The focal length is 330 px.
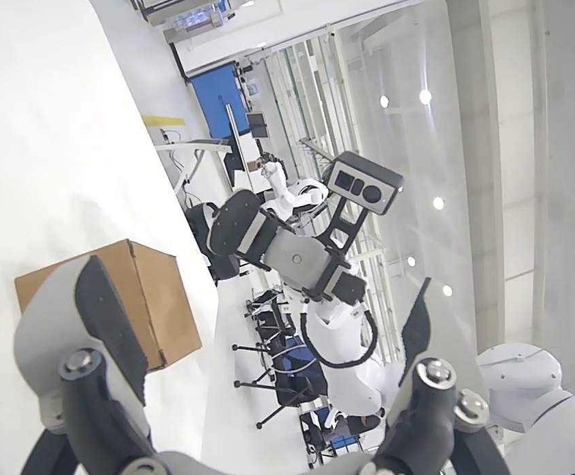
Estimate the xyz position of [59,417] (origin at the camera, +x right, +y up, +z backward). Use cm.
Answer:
(-5.4, -4.2, -6.8)

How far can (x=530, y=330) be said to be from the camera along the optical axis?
4.92 metres

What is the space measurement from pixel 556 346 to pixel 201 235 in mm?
5215

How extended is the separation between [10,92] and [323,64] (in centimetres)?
626.8

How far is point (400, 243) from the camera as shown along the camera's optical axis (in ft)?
19.61

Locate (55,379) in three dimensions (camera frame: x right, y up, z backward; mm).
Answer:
(-55, -34, -70)

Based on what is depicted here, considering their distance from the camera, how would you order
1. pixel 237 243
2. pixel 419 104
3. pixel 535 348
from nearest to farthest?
1. pixel 237 243
2. pixel 535 348
3. pixel 419 104

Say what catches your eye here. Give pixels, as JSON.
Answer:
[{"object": "brown box", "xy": [161, 304]}]

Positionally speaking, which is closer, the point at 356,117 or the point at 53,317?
the point at 53,317

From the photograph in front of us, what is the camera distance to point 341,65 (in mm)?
5539

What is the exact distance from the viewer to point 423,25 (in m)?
4.59

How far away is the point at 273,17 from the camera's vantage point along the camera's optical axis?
450.8 cm

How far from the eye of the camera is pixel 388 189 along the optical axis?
30.7cm

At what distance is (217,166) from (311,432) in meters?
4.23

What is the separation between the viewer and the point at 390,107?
5445 mm

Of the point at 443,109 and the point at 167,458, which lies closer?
the point at 167,458

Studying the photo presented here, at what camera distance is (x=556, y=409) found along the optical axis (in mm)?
410

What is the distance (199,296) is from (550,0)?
4901mm
